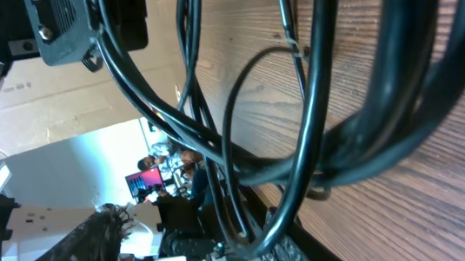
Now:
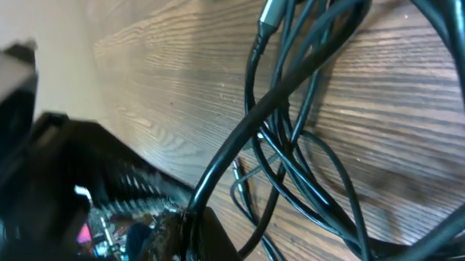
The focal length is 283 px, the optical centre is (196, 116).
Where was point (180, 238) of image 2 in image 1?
on the gripper
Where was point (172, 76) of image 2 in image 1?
[231, 9]
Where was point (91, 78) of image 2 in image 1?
[155, 26]
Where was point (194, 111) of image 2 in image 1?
[253, 43]
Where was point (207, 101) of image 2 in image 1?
[266, 29]
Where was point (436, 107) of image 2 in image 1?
out of view
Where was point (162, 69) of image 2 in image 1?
[221, 3]
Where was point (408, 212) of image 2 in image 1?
out of view
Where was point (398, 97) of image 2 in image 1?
out of view
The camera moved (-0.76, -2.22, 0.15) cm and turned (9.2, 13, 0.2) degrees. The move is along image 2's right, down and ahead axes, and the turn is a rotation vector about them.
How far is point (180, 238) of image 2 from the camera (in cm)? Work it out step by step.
In image 1: it moves with the camera, so can't triangulate
Depth by eye: about 7.2 cm
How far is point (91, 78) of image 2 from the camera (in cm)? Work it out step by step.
In image 1: (155, 26)
Lens distortion: small
With the camera's turn undone = (155, 26) rotated by (-9.2, -13, -0.2) degrees = (89, 71)
Shift in y = 71 - 78 = -7 px, too small to triangulate
Depth by eye: about 85.0 cm
